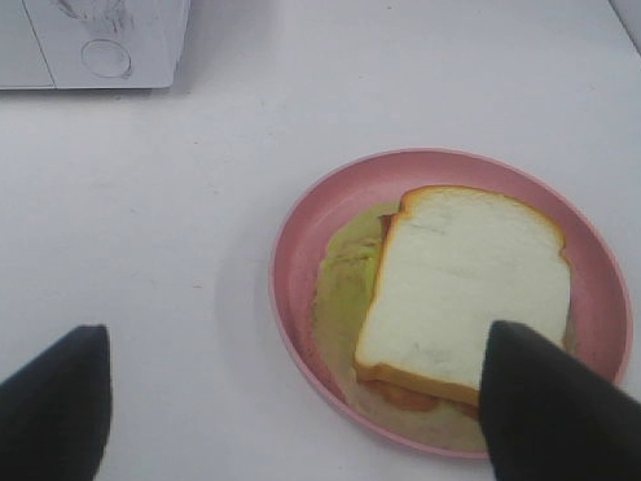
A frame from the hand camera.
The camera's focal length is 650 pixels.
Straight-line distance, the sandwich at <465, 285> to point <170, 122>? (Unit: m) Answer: 0.271
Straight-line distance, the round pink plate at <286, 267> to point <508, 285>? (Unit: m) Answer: 0.131
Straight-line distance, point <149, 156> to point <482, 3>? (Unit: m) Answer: 0.348
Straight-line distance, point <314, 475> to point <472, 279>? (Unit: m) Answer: 0.135
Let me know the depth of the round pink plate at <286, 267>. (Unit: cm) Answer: 40.5
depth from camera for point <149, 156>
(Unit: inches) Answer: 19.0
